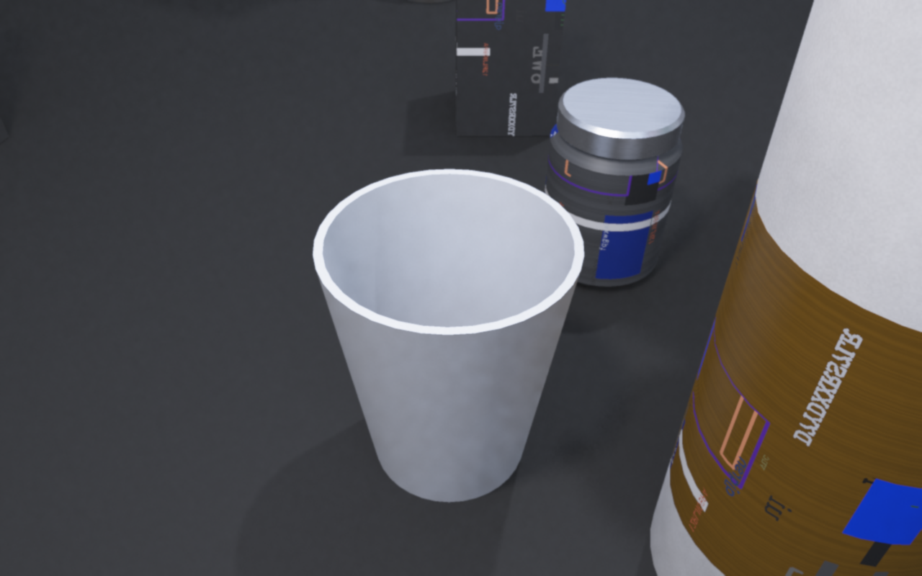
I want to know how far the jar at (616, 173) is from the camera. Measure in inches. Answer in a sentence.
I'd estimate 13.7 in.
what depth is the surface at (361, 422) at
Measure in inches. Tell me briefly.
Approximately 13.0 in.
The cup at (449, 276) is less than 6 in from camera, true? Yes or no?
No.
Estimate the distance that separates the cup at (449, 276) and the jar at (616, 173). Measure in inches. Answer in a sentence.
I'd say 3.9 in.
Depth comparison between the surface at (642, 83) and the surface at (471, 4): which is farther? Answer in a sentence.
My answer is the surface at (471, 4).
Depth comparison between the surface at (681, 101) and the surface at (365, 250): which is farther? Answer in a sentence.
That would be the surface at (681, 101).
